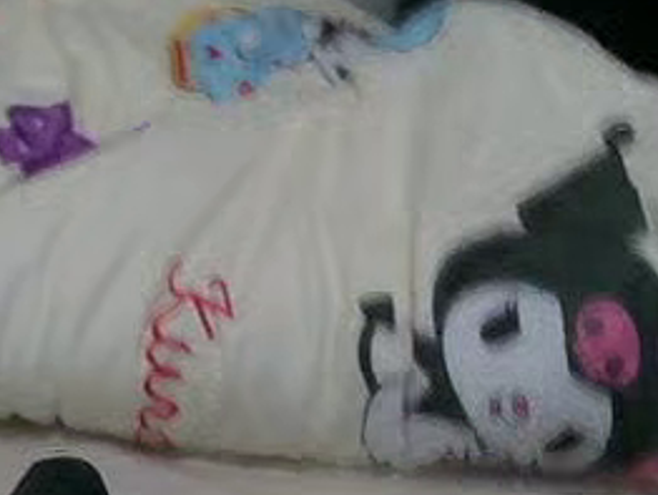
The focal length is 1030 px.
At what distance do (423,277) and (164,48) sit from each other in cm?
34.6

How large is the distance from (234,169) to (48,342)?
5.55 inches

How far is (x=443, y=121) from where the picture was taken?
587 millimetres

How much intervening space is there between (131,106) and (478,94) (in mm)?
243

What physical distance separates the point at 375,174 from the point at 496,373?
13.3 cm

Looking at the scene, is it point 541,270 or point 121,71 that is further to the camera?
point 121,71

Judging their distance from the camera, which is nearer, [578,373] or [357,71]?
[578,373]

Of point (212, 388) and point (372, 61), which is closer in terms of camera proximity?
point (212, 388)

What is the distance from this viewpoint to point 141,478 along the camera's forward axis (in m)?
0.491

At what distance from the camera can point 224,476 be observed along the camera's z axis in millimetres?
498

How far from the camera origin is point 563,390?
1.610ft

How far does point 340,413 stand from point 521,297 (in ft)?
0.341

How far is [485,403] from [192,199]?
0.181 m

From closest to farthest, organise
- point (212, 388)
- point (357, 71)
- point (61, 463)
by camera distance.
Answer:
point (61, 463) < point (212, 388) < point (357, 71)

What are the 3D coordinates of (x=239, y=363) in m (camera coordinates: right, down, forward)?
(-0.042, 0.056, 0.489)

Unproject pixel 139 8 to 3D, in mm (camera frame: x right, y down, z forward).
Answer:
(-147, -183, 814)

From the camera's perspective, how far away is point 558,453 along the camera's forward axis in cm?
50.1

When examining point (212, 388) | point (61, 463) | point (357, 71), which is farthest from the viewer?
point (357, 71)

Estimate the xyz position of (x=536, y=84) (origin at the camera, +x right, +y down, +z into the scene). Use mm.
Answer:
(118, -92, 601)

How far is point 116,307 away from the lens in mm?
487

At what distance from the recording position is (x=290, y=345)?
49.3 cm

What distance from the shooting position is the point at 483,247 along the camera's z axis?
0.522 meters

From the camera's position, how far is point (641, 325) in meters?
0.501
